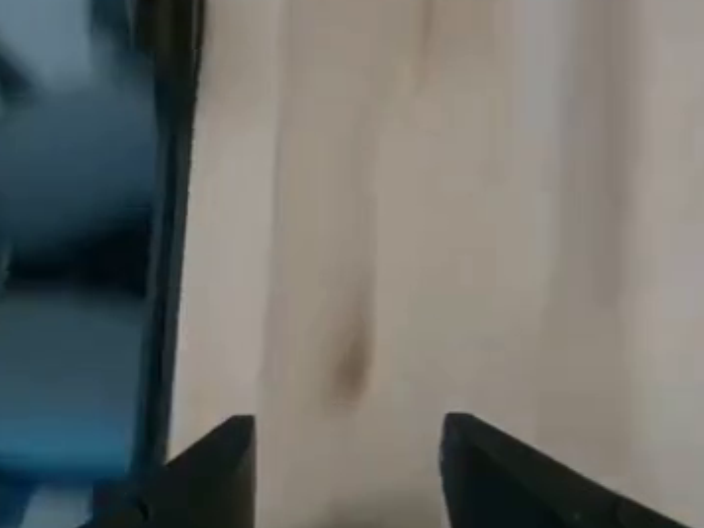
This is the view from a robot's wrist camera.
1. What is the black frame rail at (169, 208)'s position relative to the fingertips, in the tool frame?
Left by 3 inches / up by 0 inches / forward by 8 inches
